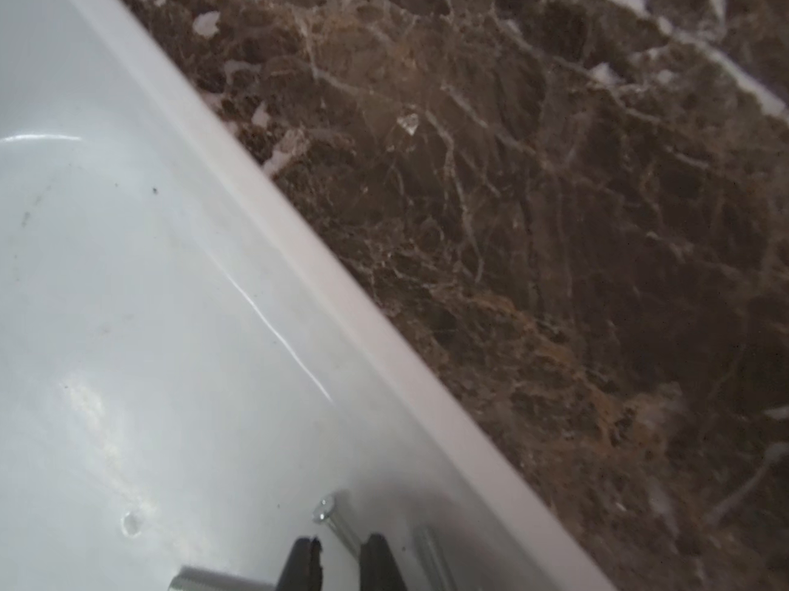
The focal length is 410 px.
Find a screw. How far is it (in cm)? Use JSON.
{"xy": [328, 514], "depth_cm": 11.7}
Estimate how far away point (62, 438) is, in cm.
11.9
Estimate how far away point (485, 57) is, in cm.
12.9
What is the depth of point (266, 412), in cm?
11.9
